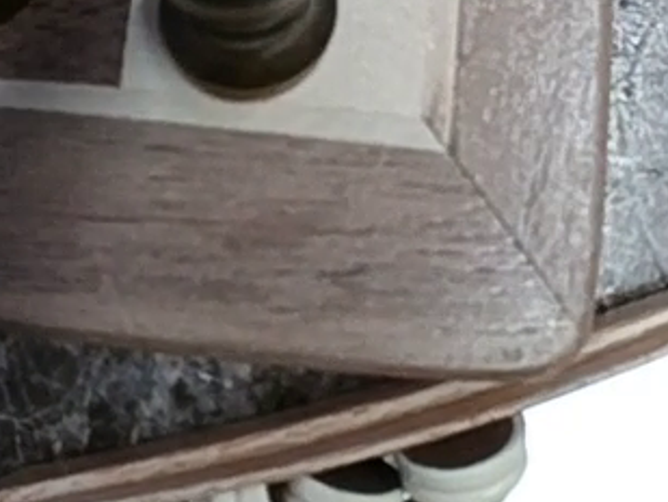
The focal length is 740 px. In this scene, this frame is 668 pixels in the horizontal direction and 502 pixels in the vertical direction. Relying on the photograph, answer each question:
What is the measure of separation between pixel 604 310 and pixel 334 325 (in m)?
0.05

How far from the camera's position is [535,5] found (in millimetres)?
74

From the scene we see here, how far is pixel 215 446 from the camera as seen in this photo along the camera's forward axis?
90 mm

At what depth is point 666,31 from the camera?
0.332 feet

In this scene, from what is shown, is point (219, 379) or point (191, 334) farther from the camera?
point (219, 379)

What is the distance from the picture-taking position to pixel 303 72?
0.07 m

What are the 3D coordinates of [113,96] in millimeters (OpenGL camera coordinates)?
(-22, 15, -71)

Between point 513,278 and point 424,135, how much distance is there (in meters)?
0.02

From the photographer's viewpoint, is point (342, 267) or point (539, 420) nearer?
point (342, 267)

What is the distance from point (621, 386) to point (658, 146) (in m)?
0.04

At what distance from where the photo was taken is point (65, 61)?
0.230 ft

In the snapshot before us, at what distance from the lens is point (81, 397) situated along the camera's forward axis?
0.314 ft

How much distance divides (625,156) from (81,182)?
7.4cm

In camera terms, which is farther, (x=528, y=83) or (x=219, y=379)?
(x=219, y=379)

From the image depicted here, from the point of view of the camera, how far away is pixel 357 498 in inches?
3.29

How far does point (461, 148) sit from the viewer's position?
0.243 feet

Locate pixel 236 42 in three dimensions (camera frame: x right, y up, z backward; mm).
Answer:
(-8, 18, -60)

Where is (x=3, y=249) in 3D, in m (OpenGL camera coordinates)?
(-0.034, 0.000, -0.071)

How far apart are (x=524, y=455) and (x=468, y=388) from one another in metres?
0.01

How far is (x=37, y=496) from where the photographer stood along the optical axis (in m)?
0.09
